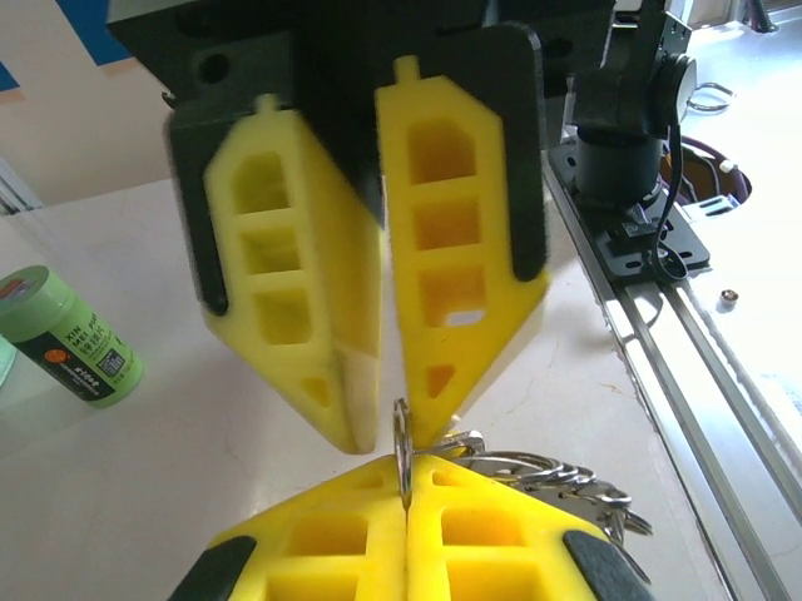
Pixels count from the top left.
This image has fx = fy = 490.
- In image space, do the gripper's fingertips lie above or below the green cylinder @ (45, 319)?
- below
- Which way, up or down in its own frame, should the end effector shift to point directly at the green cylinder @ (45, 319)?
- down
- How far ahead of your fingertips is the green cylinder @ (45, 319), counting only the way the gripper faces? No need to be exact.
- around 21cm
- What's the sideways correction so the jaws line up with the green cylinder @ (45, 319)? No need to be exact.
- left by 24cm
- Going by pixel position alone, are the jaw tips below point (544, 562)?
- no
